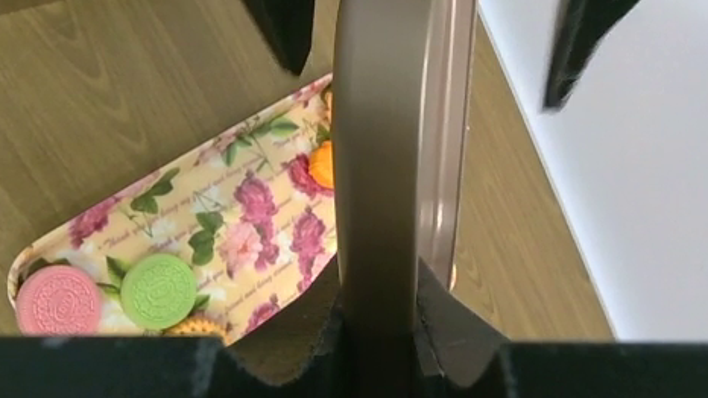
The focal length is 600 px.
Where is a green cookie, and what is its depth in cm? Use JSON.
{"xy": [157, 295], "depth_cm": 35.2}
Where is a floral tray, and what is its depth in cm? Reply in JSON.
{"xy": [239, 208], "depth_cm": 40.5}
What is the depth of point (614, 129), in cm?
62.5
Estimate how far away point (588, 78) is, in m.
0.61
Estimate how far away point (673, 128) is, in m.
0.58
